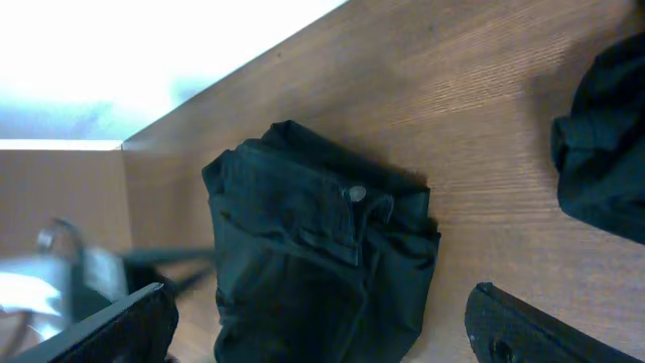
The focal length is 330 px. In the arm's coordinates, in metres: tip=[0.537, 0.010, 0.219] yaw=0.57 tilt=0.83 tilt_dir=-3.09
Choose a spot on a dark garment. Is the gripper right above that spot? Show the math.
Dark garment: pixel (599, 135)
Where the gripper would land: (516, 214)
Gap right in the picture ≈ 0.050 m
Gap up in the picture ≈ 0.056 m
Picture right, in the arm's axes = (cos(yaw), sin(yaw)) = (cos(0.57), sin(0.57)) = (0.842, 0.540)
Picture up, in the arm's axes = (-sin(yaw), cos(yaw)) = (-0.540, 0.842)
Move = gap right × picture right + gap up × picture up = 0.050 × (0.842, 0.540) + 0.056 × (-0.540, 0.842) = (0.012, 0.074) m
Target = tip + move = (0.537, 0.010) + (0.012, 0.074) = (0.549, 0.084) m
Distance to move = √(0.012² + 0.074²) = 0.075 m
Lined up (within 0.02 m)? 0.075 ≥ 0.02, so no
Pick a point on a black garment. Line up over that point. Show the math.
Black garment: pixel (326, 246)
Where the gripper would land: (516, 214)
Gap right in the picture ≈ -0.133 m
Gap up in the picture ≈ -0.036 m
Picture right, in the arm's axes = (cos(yaw), sin(yaw)) = (cos(0.57), sin(0.57)) = (0.842, 0.540)
Picture up, in the arm's axes = (-sin(yaw), cos(yaw)) = (-0.540, 0.842)
Move = gap right × picture right + gap up × picture up = -0.133 × (0.842, 0.540) + (-0.036) × (-0.540, 0.842) = (-0.093, -0.102) m
Target = tip + move = (0.537, 0.010) + (-0.093, -0.102) = (0.444, -0.092) m
Distance to move = √((-0.093)² + (-0.102)²) = 0.138 m
Already lined up (within 0.02 m)? 0.138 ≥ 0.02, so no
